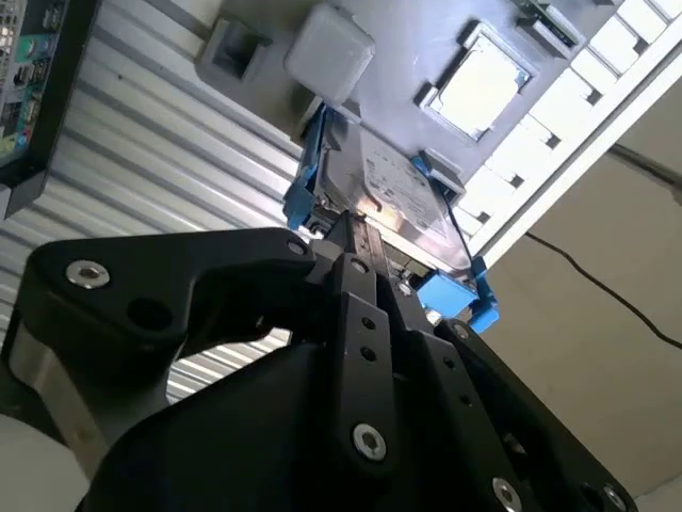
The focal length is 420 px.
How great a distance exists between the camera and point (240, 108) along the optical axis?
12.47 inches

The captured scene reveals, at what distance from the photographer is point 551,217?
1250 millimetres

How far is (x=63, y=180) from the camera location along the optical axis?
0.349 metres

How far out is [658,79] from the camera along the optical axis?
0.299 meters

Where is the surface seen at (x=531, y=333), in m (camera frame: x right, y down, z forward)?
(0.692, 0.286, 1.514)

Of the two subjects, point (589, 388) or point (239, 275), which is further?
point (589, 388)

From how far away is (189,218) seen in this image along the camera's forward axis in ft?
1.194

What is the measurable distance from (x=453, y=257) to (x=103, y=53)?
279 millimetres

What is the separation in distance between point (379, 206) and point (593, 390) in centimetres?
190.1

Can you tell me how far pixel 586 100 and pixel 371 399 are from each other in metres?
0.326

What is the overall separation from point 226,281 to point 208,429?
3.8cm

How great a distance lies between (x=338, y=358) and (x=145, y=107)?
30.4 cm

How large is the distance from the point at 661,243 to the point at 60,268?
64.33 inches

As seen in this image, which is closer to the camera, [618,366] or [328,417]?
[328,417]

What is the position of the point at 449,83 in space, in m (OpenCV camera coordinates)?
(0.077, -0.118, 0.293)

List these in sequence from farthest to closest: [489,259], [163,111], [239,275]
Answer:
[489,259] > [163,111] > [239,275]

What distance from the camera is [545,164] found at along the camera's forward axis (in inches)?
13.26

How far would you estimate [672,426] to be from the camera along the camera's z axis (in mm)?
1866

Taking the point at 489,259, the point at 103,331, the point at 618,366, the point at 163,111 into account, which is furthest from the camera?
the point at 618,366

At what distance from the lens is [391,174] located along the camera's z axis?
27.2 cm

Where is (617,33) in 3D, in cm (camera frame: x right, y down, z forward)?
(19.0, -15.1, 28.6)

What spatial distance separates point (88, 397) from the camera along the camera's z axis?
0.215 feet

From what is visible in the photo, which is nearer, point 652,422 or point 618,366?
point 618,366
